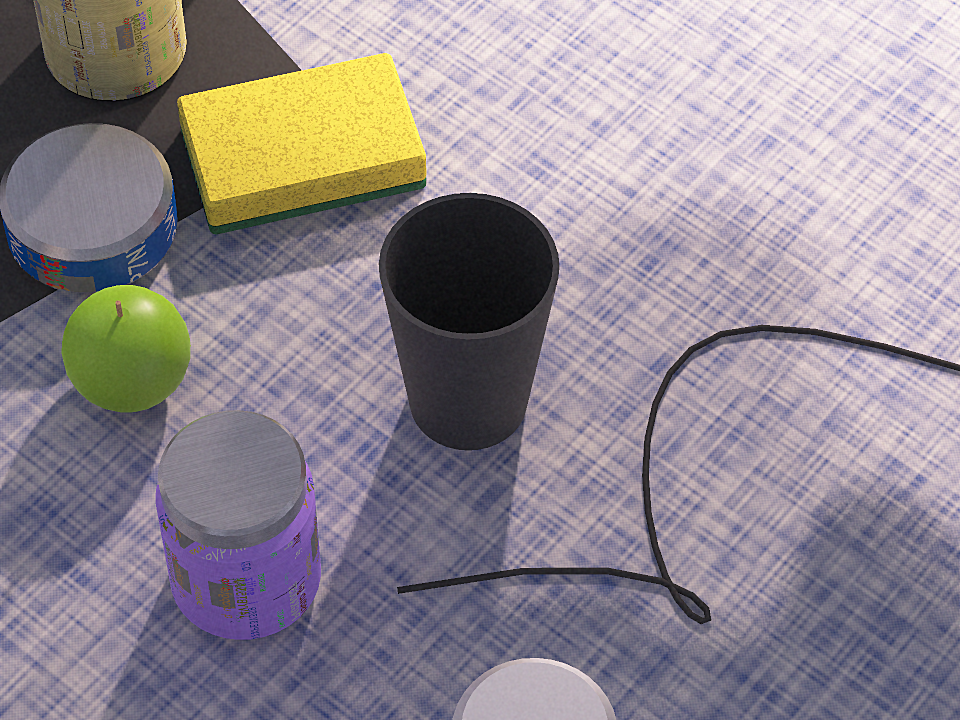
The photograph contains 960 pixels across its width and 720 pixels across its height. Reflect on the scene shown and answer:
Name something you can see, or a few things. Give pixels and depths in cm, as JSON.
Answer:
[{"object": "sponge", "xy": [301, 143], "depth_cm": 134.5}, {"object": "can", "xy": [88, 207], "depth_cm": 131.0}]

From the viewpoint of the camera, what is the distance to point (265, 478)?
3.788 ft

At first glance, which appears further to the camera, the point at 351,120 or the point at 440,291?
the point at 351,120

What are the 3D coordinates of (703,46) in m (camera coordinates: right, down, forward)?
(0.118, -0.165, 1.416)

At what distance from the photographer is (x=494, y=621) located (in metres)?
1.23

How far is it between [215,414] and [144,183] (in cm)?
18.9

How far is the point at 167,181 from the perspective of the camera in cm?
132.1

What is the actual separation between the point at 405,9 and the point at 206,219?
0.563 ft

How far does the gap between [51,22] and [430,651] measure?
381 mm

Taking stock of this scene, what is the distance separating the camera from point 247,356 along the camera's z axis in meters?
1.30

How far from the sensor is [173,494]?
1.15m

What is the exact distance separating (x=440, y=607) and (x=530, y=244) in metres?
0.17

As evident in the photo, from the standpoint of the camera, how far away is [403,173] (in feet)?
4.42

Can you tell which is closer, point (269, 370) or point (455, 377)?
point (455, 377)

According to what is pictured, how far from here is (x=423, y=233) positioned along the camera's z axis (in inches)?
48.35

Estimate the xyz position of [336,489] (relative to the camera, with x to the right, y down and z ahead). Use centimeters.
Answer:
(-6.7, 6.1, 126.3)

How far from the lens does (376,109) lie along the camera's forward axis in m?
1.36

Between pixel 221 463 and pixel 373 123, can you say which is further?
pixel 373 123
